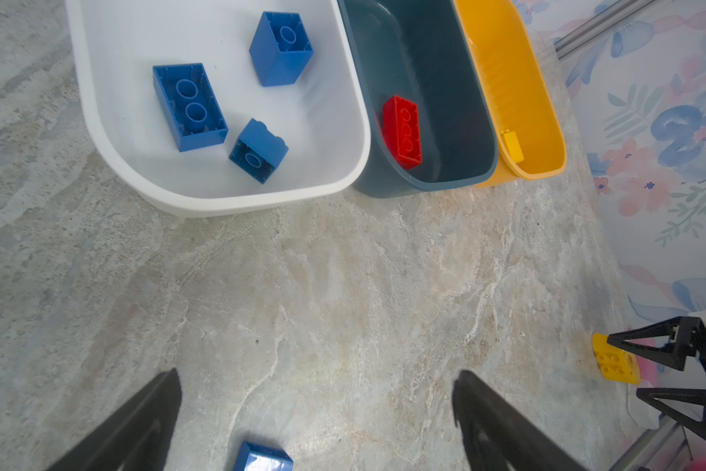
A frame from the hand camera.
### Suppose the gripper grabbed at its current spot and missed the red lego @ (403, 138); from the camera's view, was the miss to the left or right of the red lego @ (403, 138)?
left

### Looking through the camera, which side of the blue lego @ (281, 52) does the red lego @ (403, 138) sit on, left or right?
right

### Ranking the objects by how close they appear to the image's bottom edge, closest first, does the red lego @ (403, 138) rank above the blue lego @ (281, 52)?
yes

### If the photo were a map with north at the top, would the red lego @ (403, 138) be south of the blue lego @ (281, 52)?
yes

